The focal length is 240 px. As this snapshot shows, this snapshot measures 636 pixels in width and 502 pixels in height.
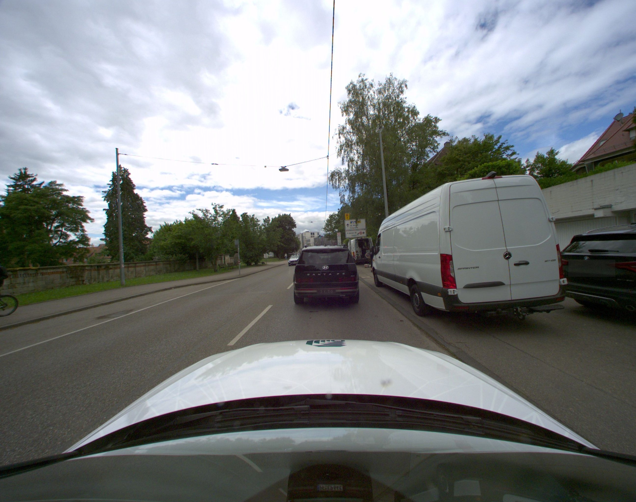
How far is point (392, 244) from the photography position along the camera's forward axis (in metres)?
6.87

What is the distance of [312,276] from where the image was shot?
627 centimetres

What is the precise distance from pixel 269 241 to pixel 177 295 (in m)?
24.9

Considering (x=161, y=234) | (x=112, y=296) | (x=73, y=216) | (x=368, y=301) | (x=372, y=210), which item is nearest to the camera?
(x=368, y=301)

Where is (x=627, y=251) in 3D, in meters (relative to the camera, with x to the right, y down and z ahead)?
(4.78, 0.03, 3.73)

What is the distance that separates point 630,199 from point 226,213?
24131 mm

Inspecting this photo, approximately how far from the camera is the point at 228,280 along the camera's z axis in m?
16.7

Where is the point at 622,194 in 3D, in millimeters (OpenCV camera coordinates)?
(9239, -1673, 7325)

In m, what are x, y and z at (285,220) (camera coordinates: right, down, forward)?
(-9.10, -7.05, 59.27)

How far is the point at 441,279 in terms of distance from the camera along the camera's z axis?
416cm

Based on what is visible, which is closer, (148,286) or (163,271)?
(148,286)

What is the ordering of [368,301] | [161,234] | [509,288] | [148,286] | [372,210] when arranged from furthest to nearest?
[161,234] > [372,210] > [148,286] > [368,301] > [509,288]

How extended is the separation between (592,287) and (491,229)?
207cm

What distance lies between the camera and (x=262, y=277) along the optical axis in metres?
17.2

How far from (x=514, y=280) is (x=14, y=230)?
186ft

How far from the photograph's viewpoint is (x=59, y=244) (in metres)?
42.2

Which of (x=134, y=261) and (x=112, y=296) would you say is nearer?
(x=112, y=296)

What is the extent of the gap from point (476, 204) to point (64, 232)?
6196 cm

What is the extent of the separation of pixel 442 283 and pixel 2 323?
1165 centimetres

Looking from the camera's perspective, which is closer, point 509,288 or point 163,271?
point 509,288

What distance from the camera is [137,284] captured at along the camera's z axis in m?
14.6

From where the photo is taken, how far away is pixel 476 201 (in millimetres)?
4006

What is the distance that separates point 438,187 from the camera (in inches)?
170
